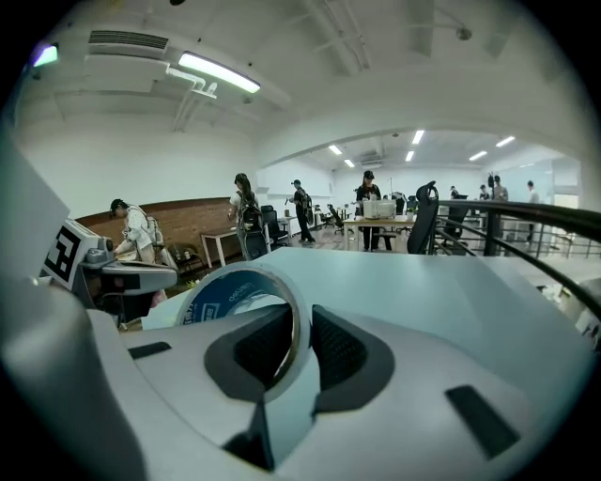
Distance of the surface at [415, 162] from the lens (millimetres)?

Around 4131 millimetres

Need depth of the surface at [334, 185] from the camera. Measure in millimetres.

Around 6049 millimetres

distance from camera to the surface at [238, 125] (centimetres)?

Around 267.3 centimetres

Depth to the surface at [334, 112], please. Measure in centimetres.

Around 200.0 centimetres

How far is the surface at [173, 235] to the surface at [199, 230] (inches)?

Around 20.5 inches

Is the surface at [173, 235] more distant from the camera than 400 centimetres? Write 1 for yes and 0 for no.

0

